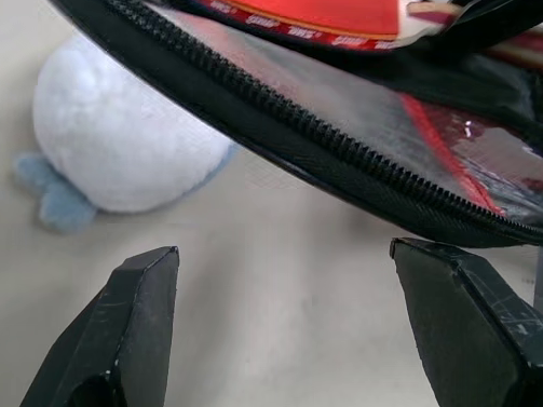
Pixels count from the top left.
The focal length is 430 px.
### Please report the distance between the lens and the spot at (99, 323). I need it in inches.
Close to 2.6 inches.

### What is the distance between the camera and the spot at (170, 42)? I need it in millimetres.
Its depth is about 83 millimetres.

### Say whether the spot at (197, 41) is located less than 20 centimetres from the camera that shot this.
yes

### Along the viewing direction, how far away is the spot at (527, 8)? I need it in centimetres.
24.0 centimetres or so.

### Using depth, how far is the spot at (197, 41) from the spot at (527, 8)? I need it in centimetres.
23.2 centimetres

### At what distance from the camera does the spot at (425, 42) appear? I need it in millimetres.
Its depth is about 269 millimetres.

